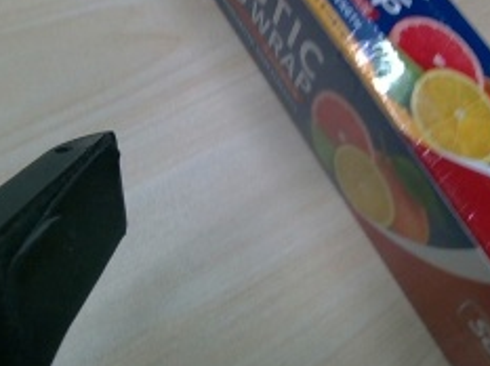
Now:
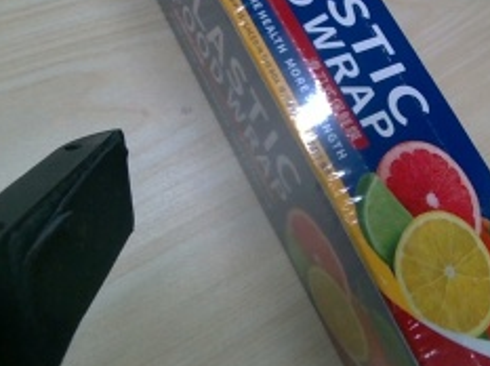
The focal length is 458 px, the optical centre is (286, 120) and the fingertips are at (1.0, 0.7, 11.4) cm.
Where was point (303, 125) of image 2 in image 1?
[322, 5]
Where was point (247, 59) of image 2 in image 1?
out of view
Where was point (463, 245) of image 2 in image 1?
[469, 95]
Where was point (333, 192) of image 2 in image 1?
[352, 54]
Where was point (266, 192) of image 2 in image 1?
[290, 94]
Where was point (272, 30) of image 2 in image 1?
out of view
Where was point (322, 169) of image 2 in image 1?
[342, 36]
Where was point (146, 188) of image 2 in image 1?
[182, 99]
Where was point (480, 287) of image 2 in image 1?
[487, 127]
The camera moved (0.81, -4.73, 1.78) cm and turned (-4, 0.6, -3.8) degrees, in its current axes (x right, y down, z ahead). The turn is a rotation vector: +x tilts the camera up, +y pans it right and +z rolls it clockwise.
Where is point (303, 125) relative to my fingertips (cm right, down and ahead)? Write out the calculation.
Same point in image 1: (322, 5)
Lens distortion: small
Without the rotation = (322, 5) rotated by (4, -0.6, 3.8) degrees = (327, -27)
Disparity in y = -27 − 125 = -152 px
Pixels from centre = -27 − 120 = -147 px
Depth = (focal length × move down − pixels from centre × move ahead) ÷ disparity = (458 × (-4.73) − (-147) × 1.78) ÷ (-152) = (-2166.34 − (-261.66)) ÷ (-152) = -1904.68 ÷ (-152) = 12.5 cm
Right of the camera = (x − centre x) × depth ÷ focal length = (303 − 286) × 12.5 ÷ 458 = 0.5 cm
Down from the camera = (y − centre y) × depth ÷ focal length = (125 − 120) × 12.5 ÷ 458 = 0.1 cm
From the fingertips = (right, down, depth) − fingertips = (0.5, 0.1, 12.5) − (1.0, 0.7, 11.4) = (-0.5, -0.6, 1.1) cm
Between the fingers? maybe
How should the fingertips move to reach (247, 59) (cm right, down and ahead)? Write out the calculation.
Same point in image 1: out of view, so can't triangulate
Estimated depth ≈ 13.2 cm
Right of the camera = (x − centre x) × depth ÷ focal length = (247 − 286) × 13.2 ÷ 458 = -1.1 cm
Down from the camera = (y − centre y) × depth ÷ focal length = (59 − 120) × 13.2 ÷ 458 = -1.8 cm
From the fingertips = (right, down, depth) − fingertips = (-1.1, -1.8, 13.2) − (1.0, 0.7, 11.4) = (-2.1, -2.5, 1.8) cm
Between the fingers? no
